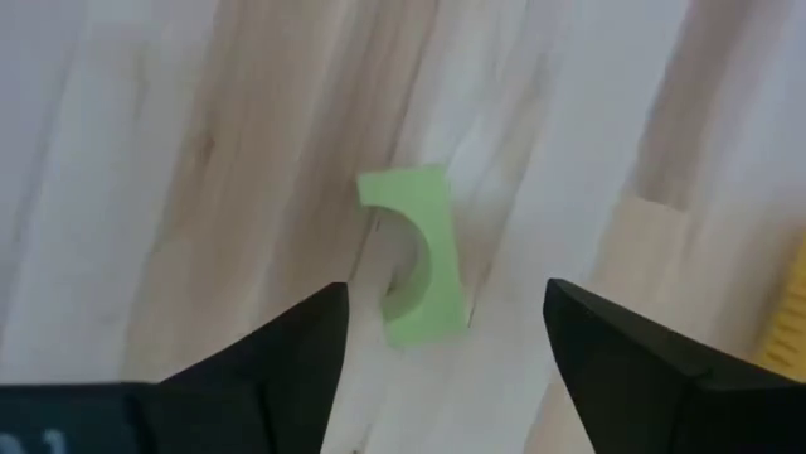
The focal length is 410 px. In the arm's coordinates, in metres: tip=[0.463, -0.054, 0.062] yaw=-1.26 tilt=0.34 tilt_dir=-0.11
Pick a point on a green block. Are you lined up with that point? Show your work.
Green block: pixel (423, 307)
Where the gripper would land: (420, 272)
Gap right in the image: about -0.001 m
Gap up in the image: about -0.011 m
Image right, in the arm's axes = (cos(yaw), sin(yaw)) = (cos(-1.26), sin(-1.26)) = (0.306, -0.952)
Image up, in the arm's axes = (-sin(yaw), cos(yaw)) = (0.952, 0.306)
Move = gap right * image right + gap up * image up = -0.001 * (0.306, -0.952) + (-0.011) * (0.952, 0.306) = (-0.011, -0.002) m
Goal = tip + move = (0.463, -0.054) + (-0.011, -0.002) = (0.452, -0.056) m
Length of the move = sqrt((-0.011)^2 + (-0.002)^2) = 0.011 m
Lined up (within 0.02 m)? 0.011 < 0.02, so yes
